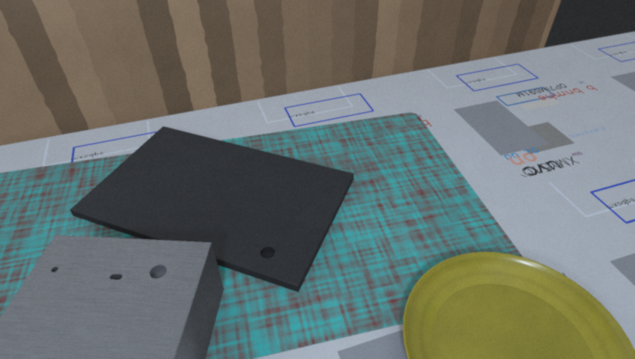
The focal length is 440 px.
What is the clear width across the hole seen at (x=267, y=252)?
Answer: approx. 1 centimeter
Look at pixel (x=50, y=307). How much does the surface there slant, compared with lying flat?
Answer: approx. 0°
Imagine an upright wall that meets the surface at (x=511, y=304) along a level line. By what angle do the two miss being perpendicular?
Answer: approx. 0°
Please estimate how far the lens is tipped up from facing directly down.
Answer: approx. 48°
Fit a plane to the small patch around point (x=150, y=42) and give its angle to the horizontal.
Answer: approx. 90°
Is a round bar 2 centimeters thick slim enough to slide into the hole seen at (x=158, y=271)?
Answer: no
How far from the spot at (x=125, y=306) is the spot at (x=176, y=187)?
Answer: approx. 16 centimeters
